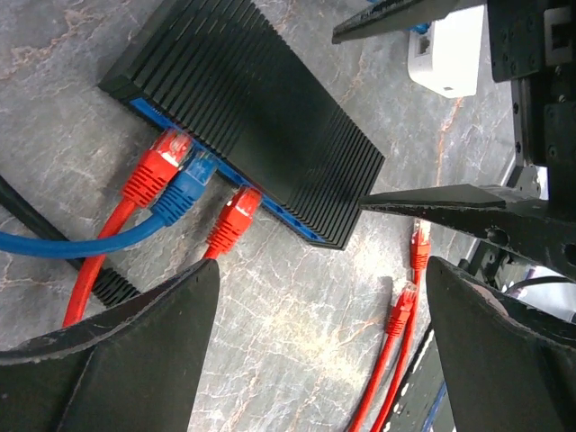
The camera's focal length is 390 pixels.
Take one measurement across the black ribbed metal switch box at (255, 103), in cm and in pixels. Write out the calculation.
Actual size ≈ 13.8 cm
Opposite edges: (146, 23), (370, 188)
Size in the image = √((370 − 146)² + (188 − 23)²) = 278 px
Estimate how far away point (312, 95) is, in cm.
19.8
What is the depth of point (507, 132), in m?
0.428
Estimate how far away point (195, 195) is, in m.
0.166
